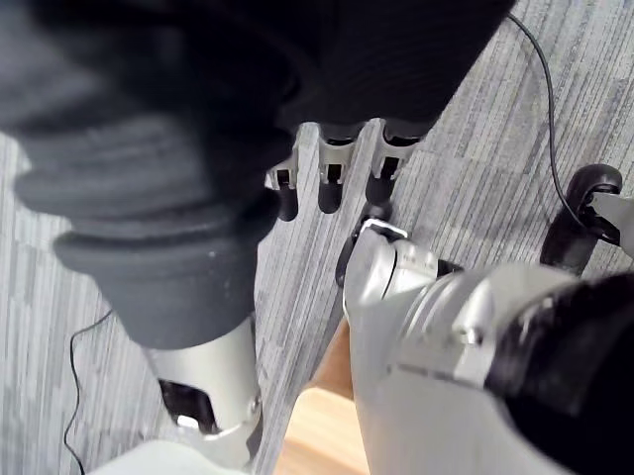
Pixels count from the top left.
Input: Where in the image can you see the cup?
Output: This photo doesn't show any cup.
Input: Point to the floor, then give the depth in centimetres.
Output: x=467, y=168, 50.9 centimetres
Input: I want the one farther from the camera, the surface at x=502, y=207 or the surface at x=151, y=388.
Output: The surface at x=151, y=388 is deeper.
